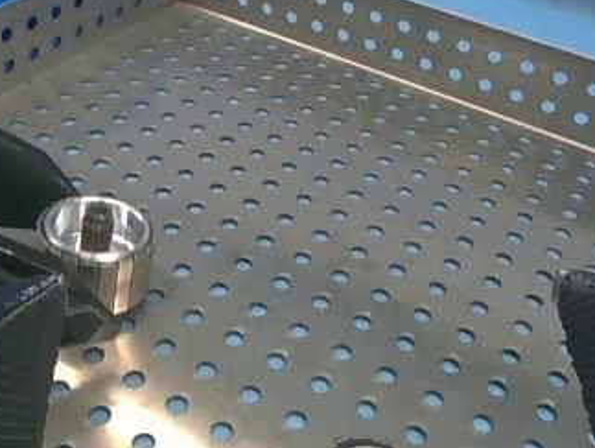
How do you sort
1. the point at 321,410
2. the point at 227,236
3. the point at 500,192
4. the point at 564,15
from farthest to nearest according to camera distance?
the point at 564,15
the point at 500,192
the point at 227,236
the point at 321,410

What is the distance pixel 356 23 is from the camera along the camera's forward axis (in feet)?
1.264

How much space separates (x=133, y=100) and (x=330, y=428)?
19.2 centimetres

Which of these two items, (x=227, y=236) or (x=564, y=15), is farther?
(x=564, y=15)

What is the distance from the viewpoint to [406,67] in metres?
0.383

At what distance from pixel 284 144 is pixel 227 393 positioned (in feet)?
0.464

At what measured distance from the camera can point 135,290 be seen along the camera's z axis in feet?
0.764

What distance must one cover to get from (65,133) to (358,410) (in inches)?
6.91

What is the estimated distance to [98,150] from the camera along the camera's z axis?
0.302 metres

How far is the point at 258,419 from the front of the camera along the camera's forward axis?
0.212 meters

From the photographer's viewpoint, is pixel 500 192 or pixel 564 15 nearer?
pixel 500 192

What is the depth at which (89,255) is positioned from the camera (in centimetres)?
21.9

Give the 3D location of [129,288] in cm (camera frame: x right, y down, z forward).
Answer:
(-5.4, 2.1, 23.0)

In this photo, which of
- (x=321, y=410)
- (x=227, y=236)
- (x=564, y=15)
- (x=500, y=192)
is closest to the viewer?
(x=321, y=410)

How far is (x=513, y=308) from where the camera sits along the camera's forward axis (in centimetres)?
26.8

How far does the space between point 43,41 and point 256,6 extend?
0.410 ft

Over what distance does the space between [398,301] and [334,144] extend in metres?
0.099

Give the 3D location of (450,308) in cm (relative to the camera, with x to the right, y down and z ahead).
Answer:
(5.3, 3.0, 26.3)

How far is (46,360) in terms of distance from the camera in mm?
92

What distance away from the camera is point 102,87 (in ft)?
1.128

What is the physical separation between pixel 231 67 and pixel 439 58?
10.6 centimetres

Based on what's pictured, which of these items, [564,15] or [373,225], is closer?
[373,225]

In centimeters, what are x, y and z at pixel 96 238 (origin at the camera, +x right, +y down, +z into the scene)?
(-6.5, 0.5, 23.0)
